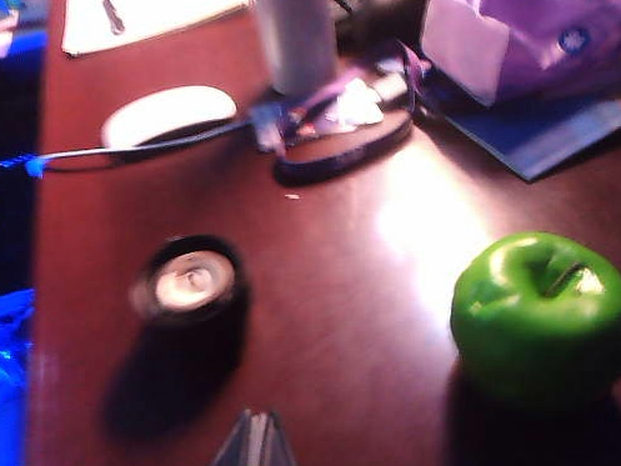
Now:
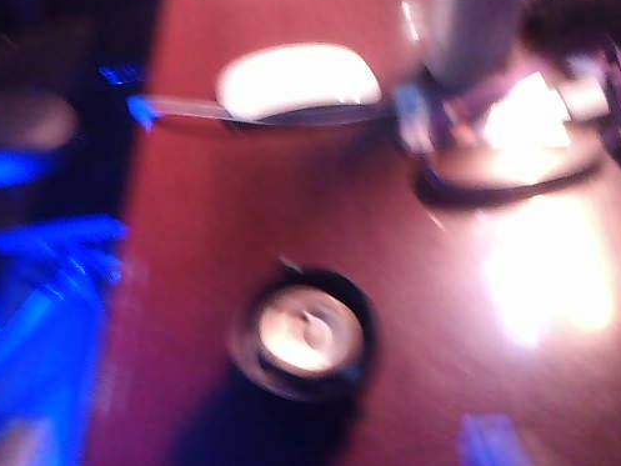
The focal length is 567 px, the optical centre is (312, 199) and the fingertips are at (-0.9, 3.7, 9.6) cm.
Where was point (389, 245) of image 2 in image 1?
[257, 220]
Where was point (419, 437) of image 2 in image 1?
[293, 344]
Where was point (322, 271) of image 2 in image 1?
[198, 235]
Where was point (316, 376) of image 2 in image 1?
[202, 307]
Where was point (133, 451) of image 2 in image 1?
[72, 407]
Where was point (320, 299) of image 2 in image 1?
[199, 255]
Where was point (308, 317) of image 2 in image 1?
[192, 270]
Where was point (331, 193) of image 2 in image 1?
[206, 191]
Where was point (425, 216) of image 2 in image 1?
[284, 195]
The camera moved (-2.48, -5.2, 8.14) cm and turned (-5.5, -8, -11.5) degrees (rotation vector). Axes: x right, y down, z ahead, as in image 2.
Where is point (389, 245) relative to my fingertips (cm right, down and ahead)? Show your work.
In image 1: (257, 220)
Lens distortion: small
Corrected for the turn = (257, 220) rotated by (5.5, 8, 11.5) degrees = (338, 162)
Shift in y = 162 - 245 = -83 px
Pixels from centre = 162 - 199 = -37 px
Depth = (focal length * move down - pixels from centre * move ahead) / shift = (567 * (-5.2) - (-37) * 8.14) / (-83) = (-2948.4 - (-301.18)) / (-83) = -2647.22 / (-83) = 31.9 cm
Right of the camera = (x - centre x) * depth / focal length = (389 - 312) * 31.9 / 567 = 4.3 cm
Down from the camera = (y - centre y) * depth / focal length = (245 - 199) * 31.9 / 567 = 2.6 cm
From the fingertips = (right, down, depth) - fingertips = (4.3, 2.6, 31.9) - (-0.9, 3.7, 9.6) = (5.2, -1.1, 22.3) cm
Between the fingers? no
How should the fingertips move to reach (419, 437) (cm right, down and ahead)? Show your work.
In image 1: (293, 344)
Lens distortion: small
Corrected for the turn = (293, 344) rotated by (5.5, 8, 11.5) degrees = (349, 289)
Shift in y = 289 - 437 = -148 px
Pixels from centre = 289 - 199 = 90 px
Depth = (focal length * move down - pixels from centre * move ahead) / shift = (567 * (-5.2) - 90 * 8.14) / (-148) = (-2948.4 - 732.6) / (-148) = -3681 / (-148) = 24.9 cm
Right of the camera = (x - centre x) * depth / focal length = (419 - 312) * 24.9 / 567 = 4.7 cm
Down from the camera = (y - centre y) * depth / focal length = (437 - 199) * 24.9 / 567 = 10.5 cm
From the fingertips = (right, down, depth) - fingertips = (4.7, 10.5, 24.9) - (-0.9, 3.7, 9.6) = (5.6, 6.8, 15.3) cm
Between the fingers? no
